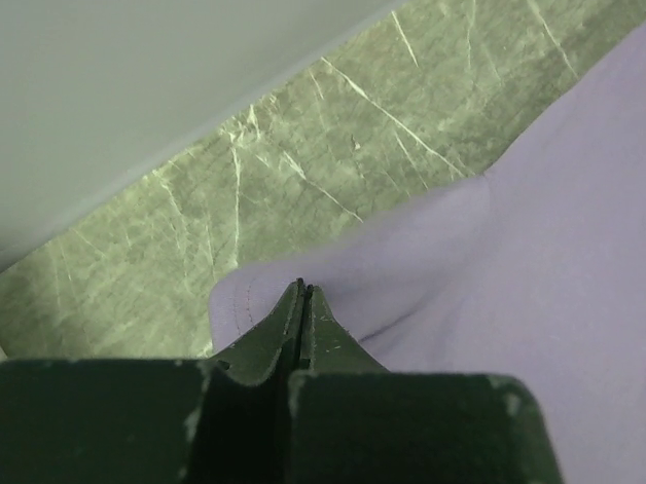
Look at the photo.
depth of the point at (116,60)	25 centimeters
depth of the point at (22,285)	33 centimeters
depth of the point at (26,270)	34 centimeters
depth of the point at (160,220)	35 centimeters
